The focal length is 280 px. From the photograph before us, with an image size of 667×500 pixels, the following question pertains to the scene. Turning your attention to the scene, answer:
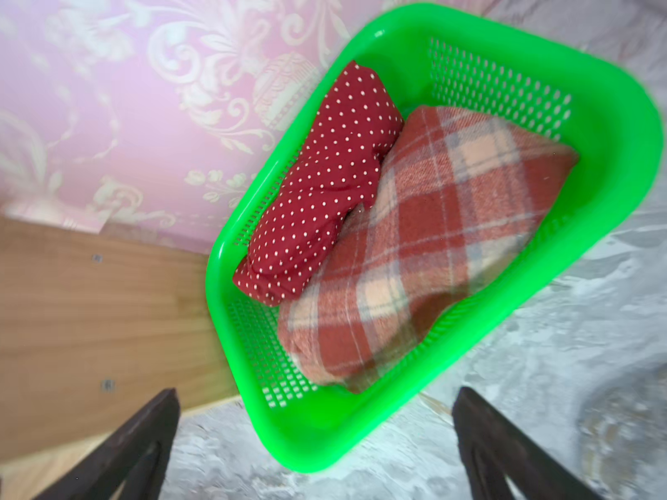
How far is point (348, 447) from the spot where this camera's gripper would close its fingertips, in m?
0.170

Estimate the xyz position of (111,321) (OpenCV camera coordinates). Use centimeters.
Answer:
(-21.3, 6.4, 25.2)

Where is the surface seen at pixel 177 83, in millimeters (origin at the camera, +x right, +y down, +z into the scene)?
(-149, -147, 252)

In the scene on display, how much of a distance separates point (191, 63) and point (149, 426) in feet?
0.914

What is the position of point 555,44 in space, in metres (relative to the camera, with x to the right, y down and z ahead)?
(0.150, -0.131, 0.202)

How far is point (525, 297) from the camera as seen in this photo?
0.611ft

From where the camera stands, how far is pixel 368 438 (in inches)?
12.53

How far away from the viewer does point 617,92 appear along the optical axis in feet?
0.592

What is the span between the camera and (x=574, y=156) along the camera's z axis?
0.698 feet

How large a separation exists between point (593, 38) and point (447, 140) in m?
0.173

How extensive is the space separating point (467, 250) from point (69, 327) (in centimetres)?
33.2

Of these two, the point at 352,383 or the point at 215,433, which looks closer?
the point at 352,383

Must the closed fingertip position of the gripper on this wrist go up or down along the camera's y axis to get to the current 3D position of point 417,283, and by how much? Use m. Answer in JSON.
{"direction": "up", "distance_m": 0.024}

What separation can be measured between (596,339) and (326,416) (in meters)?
0.232

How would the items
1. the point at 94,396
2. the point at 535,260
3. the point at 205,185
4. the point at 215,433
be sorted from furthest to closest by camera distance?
the point at 215,433 > the point at 205,185 > the point at 94,396 > the point at 535,260

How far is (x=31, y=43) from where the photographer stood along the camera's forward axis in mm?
187

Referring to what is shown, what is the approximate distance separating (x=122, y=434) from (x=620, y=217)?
0.249 meters

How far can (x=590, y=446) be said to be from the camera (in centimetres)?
23.1

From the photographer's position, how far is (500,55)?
22.2 centimetres

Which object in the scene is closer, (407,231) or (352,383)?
(407,231)

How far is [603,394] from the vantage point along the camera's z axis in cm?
23.3

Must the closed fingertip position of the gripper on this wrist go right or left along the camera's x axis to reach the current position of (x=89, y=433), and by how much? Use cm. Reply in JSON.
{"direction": "left", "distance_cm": 17.4}

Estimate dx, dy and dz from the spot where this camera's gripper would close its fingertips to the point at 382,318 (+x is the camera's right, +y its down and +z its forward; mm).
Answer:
(49, 6, 152)

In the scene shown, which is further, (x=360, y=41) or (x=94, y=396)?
(x=360, y=41)

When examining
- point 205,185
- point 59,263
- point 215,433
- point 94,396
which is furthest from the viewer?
point 215,433

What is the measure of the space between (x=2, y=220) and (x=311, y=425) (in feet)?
1.103

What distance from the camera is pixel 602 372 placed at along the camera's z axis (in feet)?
0.770
